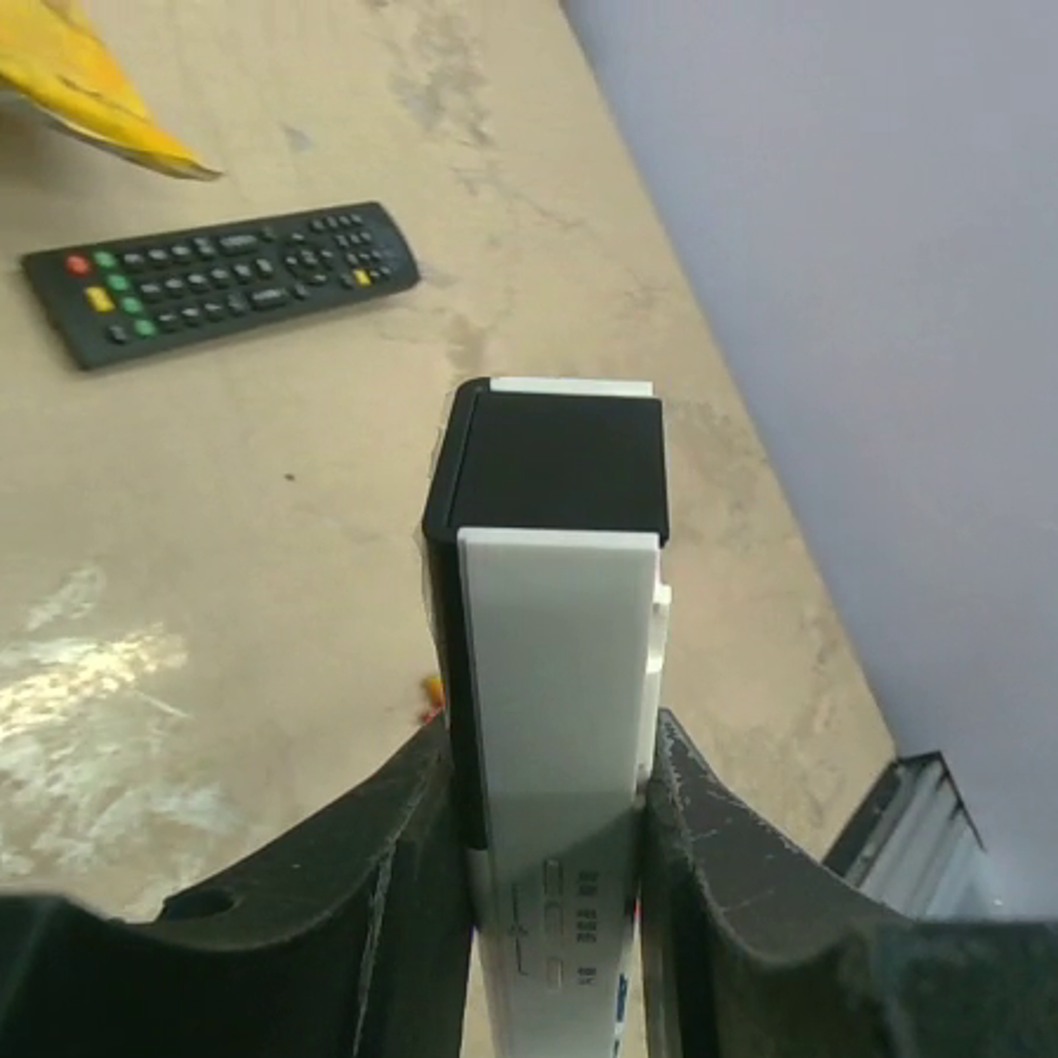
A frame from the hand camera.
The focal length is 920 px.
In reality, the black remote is 49 millimeters wide.
